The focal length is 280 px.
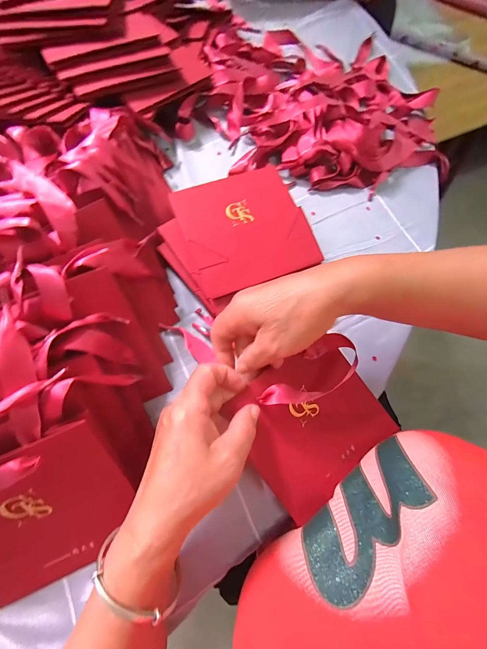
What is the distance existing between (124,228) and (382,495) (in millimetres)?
327

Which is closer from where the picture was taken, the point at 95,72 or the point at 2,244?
the point at 2,244

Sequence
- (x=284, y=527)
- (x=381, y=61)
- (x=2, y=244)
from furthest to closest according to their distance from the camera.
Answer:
(x=381, y=61) > (x=284, y=527) > (x=2, y=244)

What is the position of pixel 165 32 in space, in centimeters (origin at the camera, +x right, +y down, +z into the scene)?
(-11.1, -41.7, 39.9)

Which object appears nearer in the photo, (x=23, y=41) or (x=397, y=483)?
(x=397, y=483)

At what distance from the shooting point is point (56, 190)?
0.879 feet

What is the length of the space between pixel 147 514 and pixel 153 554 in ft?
0.07

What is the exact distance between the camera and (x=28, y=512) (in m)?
0.21

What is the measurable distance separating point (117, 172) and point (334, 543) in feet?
1.27

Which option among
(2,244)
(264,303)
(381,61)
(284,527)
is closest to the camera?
(264,303)

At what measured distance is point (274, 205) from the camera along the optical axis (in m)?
0.33

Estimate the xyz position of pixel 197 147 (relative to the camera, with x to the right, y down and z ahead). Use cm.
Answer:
(-6.8, -26.0, 41.3)

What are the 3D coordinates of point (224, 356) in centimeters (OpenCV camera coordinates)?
(-1.8, 3.0, 26.0)

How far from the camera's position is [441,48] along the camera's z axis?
41.87 inches

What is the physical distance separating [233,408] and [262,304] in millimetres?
102

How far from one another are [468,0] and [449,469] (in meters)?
1.98

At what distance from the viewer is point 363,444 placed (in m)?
0.28

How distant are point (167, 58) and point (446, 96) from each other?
4.275 ft

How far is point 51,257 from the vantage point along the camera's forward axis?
246 mm

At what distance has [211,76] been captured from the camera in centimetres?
41.2

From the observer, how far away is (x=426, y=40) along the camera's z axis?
1081 millimetres

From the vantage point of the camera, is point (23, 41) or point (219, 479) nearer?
point (219, 479)

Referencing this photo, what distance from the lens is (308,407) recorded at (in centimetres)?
27.1
